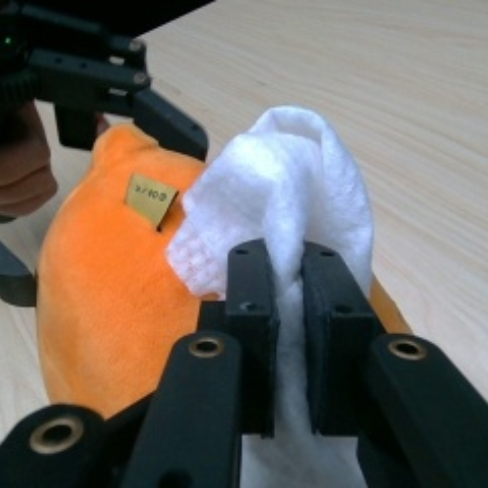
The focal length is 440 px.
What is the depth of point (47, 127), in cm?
40.8
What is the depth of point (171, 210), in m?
0.12
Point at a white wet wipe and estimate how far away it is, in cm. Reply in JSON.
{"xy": [283, 202], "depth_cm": 9.9}
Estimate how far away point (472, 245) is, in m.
0.23
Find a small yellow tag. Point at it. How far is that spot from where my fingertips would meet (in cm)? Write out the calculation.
Where the fingertips would meet: pixel (269, 278), depth ≈ 11.2 cm
Small yellow tag: pixel (151, 200), depth ≈ 12.5 cm
Forward = object depth − fingertip depth = 12.5 − 11.2 = 1.3 cm
Right of the fingertips ≈ -3.2 cm
Down from the fingertips ≈ -2.1 cm
Distance = √(forward² + right² + down²) = √(1.3² + (-3.2)² + (-2.1)²) = 4.0 cm
